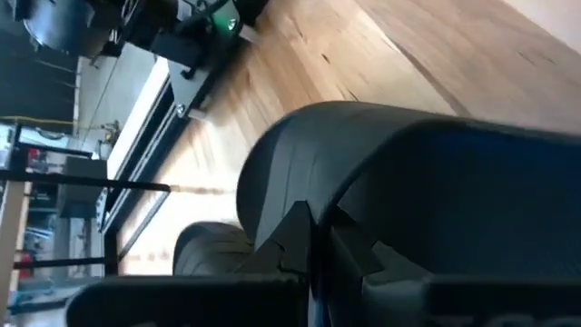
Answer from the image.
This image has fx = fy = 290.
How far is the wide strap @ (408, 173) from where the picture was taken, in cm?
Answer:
Around 13.9 centimeters.
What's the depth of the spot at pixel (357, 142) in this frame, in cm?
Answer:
9.8 centimeters from the camera.
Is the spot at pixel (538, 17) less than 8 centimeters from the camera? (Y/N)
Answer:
N
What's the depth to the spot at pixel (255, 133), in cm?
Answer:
Somewhere near 25.6 centimeters.
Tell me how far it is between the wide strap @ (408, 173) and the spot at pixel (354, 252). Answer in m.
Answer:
Looks like 0.084 meters.
